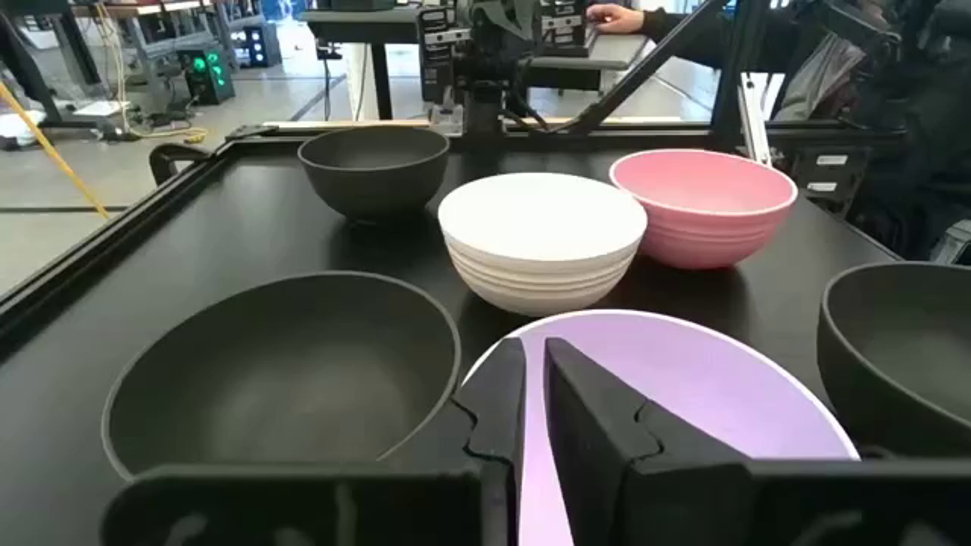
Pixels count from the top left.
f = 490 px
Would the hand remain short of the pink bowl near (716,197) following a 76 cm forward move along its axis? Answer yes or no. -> No
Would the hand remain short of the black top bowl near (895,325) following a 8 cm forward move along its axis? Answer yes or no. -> Yes
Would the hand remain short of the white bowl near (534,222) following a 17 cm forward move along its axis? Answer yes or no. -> Yes
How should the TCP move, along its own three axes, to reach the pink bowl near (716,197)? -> Right by 8.2 in, down by 1.3 in, forward by 14.7 in
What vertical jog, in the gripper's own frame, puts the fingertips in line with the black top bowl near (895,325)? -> Down by 3.1 in
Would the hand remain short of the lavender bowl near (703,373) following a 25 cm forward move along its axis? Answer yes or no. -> No
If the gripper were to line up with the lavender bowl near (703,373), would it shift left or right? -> Right
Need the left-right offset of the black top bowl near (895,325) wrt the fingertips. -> Right by 9.8 in
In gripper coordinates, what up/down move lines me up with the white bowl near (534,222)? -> Down by 1.8 in
